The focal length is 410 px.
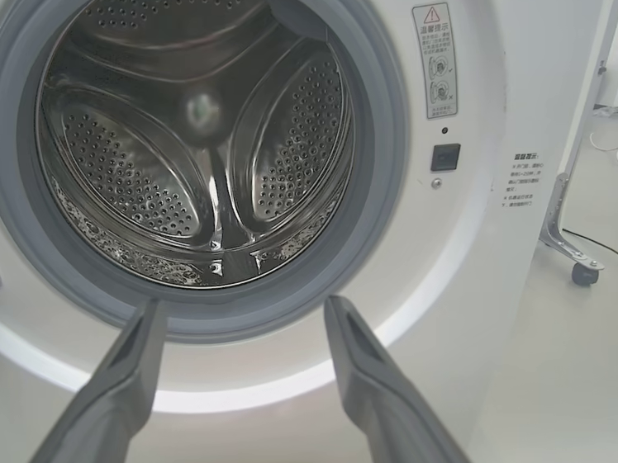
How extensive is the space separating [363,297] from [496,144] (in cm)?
16.3

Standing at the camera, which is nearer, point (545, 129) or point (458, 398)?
point (545, 129)

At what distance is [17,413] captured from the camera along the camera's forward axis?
327mm

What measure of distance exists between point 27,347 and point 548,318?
3.133 ft

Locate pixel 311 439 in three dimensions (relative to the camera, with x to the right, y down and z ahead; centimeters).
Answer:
(0.2, 22.1, 42.8)

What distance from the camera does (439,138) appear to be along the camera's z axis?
33.0cm

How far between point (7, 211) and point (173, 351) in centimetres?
18.9

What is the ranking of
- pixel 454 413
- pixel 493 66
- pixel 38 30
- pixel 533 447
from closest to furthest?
pixel 38 30 → pixel 493 66 → pixel 454 413 → pixel 533 447

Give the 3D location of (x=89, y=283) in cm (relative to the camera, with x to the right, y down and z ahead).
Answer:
(-18.4, 4.5, 31.5)

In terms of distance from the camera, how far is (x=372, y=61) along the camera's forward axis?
287mm

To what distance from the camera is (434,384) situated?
43.0cm

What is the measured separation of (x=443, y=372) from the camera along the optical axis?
0.42m

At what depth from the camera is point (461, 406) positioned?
0.46 meters

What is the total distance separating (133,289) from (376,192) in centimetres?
23.1

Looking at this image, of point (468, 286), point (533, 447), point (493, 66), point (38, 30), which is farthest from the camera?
point (533, 447)

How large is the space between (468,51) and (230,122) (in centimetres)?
35.6

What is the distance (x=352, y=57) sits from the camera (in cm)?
28.5

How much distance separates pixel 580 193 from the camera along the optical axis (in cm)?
158.7

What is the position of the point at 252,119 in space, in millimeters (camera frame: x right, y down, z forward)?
(-83, -162, 590)

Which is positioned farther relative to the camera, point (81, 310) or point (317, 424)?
point (317, 424)

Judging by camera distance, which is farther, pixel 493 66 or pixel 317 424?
pixel 317 424

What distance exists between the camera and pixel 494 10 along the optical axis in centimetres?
28.1

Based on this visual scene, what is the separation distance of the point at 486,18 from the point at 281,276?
253 millimetres
